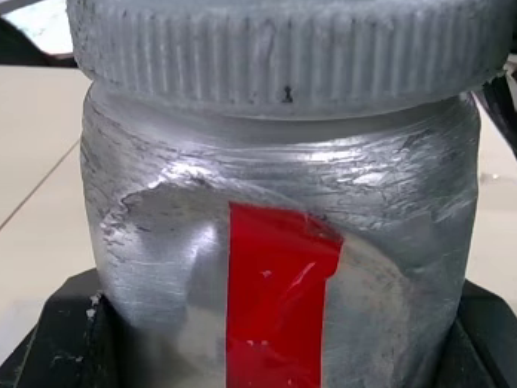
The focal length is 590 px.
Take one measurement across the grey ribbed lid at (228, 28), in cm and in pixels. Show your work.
Real size ≈ 4.5 cm
Opposite edges: (72, 28), (511, 28)
Size in pixels = 511 − 72 = 439 px
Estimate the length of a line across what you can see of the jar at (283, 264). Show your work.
Real size ≈ 4.5 cm
Opposite edges: (97, 264), (465, 264)
Size in pixels = 465 − 97 = 368 px
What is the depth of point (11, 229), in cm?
37.6
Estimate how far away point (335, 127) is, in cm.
5.8
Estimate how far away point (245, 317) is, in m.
0.066
